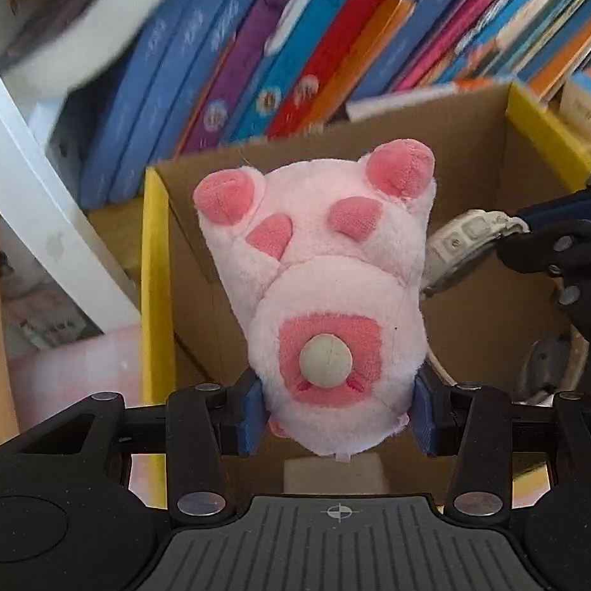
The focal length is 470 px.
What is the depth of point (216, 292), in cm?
34.4
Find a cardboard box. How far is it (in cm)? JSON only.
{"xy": [483, 327], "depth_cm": 30.5}
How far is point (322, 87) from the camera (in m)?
0.33
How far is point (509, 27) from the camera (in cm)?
32.5
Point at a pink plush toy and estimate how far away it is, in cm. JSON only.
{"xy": [317, 246], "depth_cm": 13.5}
